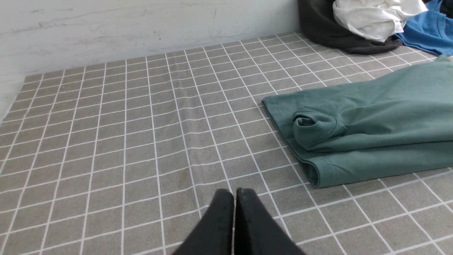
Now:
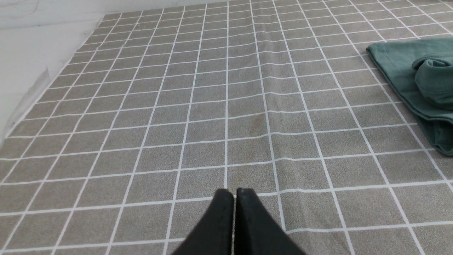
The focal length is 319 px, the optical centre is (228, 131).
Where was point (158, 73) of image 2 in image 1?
[90, 138]
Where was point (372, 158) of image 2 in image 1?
[268, 196]
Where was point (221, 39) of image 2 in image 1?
[144, 97]
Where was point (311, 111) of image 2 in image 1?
[224, 161]
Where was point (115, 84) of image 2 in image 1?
[50, 153]
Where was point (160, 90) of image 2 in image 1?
[94, 154]
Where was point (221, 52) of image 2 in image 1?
[146, 111]
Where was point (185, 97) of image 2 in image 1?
[118, 160]
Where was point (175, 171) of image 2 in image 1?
[120, 231]
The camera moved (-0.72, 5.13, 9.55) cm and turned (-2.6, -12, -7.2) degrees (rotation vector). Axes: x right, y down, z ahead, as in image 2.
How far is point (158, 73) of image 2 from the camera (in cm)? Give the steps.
In image 1: (90, 138)
Lens distortion: small
With the camera's turn undone = (90, 138) rotated by (2.6, 12, 7.2) degrees = (165, 111)
Disparity in y = 111 - 73 = 38 px
Pixels from centre = 111 - 131 = -20 px
Depth = (focal length × move down - pixels from centre × move ahead) / disparity = (319 × 5.13 - (-20) × 9.55) / 38 = (1636.47 - (-191)) / 38 = 1827.47 / 38 = 48.1 cm
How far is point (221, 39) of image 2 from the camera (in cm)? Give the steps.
In image 1: (144, 97)
Lens distortion: small
With the camera's turn undone = (144, 97) rotated by (2.6, 12, 7.2) degrees = (218, 78)
Disparity in y = 78 - 39 = 39 px
Pixels from centre = 78 - 131 = -53 px
Depth = (focal length × move down - pixels from centre × move ahead) / disparity = (319 × 5.13 - (-53) × 9.55) / 39 = (1636.47 - (-506.15)) / 39 = 2142.62 / 39 = 54.9 cm
